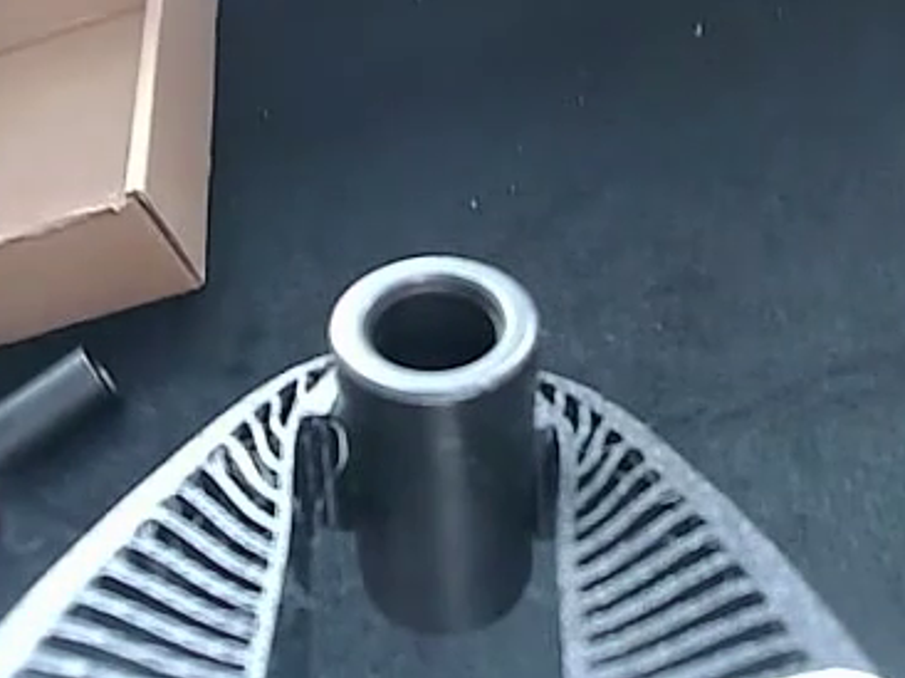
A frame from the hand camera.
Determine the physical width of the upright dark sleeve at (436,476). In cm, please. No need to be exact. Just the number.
2
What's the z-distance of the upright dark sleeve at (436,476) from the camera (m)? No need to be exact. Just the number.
0.11
